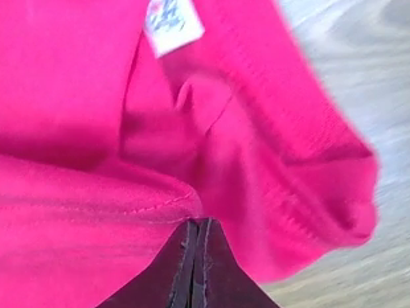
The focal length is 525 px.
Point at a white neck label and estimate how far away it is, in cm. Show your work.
Location: (169, 12)
Endpoints: (146, 21), (192, 1)
Size in the image = √((192 − 146)² + (21 − 1)²) = 50 px
True size ≈ 1.8 cm
Distance = focal length × true size / size in the image = 525 × 1.8 / 50 = 18.9 cm
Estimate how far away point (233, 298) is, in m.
0.09
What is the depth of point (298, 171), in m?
0.20
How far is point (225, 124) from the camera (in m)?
0.20
